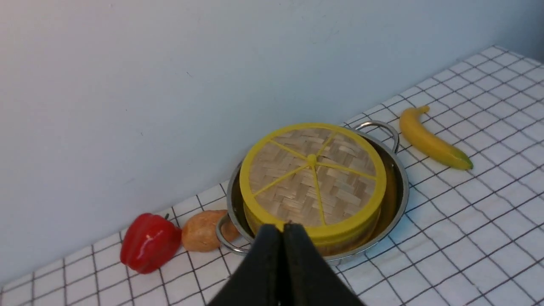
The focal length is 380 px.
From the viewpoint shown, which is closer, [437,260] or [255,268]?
[255,268]

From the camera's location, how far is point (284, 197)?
53.5 cm

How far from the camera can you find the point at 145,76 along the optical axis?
21.53 inches

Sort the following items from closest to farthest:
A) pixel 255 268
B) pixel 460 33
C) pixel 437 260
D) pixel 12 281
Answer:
pixel 255 268 → pixel 437 260 → pixel 12 281 → pixel 460 33

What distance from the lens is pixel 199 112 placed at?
0.62m

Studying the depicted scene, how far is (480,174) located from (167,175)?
1.711ft

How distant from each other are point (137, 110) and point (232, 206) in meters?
0.20

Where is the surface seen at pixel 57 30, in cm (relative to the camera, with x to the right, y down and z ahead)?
(-25.9, -15.3, 46.1)

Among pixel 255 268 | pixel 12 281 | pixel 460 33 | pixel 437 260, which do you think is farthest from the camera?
pixel 460 33

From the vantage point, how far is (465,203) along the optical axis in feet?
1.93

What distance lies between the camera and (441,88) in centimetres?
79.7

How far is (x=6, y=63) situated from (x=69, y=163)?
0.558 ft

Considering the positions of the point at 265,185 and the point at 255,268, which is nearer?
the point at 255,268

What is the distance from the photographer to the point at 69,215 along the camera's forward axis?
631mm

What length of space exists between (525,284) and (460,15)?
511 mm

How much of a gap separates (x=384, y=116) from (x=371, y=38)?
15.6 cm

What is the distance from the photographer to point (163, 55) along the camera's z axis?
1.767 ft

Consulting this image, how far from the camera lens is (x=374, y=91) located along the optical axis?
776mm

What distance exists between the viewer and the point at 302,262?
91mm

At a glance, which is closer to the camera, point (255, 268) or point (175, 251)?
point (255, 268)

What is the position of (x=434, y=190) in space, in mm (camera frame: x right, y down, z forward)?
(257, 52, 613)

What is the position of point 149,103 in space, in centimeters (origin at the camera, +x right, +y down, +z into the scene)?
(-18.5, -8.1, 57.5)

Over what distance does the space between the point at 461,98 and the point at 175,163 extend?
566 millimetres
